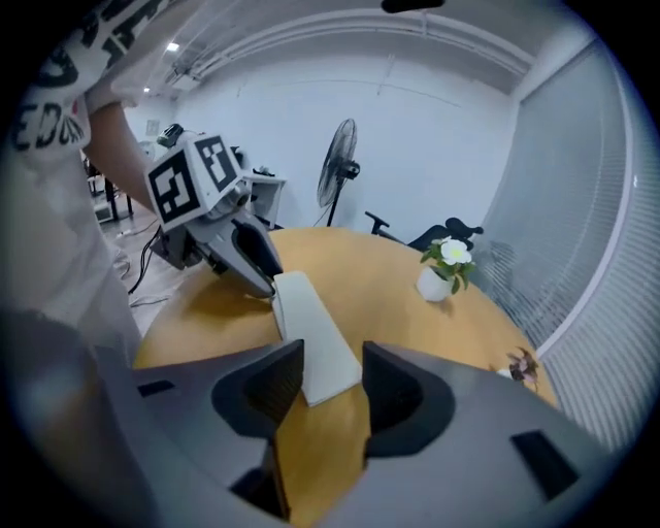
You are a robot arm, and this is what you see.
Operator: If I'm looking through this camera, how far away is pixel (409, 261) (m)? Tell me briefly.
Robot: Pixel (409, 261) has a depth from the camera of 0.528 meters.
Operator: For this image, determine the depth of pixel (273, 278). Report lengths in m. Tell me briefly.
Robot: The estimated depth of pixel (273, 278) from the camera is 0.213 meters.
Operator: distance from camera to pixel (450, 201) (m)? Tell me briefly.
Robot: Pixel (450, 201) has a depth from the camera of 1.204 meters.
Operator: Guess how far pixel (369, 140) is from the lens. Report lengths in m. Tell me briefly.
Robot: In camera coordinates, pixel (369, 140) has a depth of 1.341 meters.
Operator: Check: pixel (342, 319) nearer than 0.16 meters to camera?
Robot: no
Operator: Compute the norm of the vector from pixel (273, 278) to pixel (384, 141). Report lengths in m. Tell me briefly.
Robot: Measured in 3D, the distance from pixel (273, 278) to pixel (384, 141) is 1.780 meters.
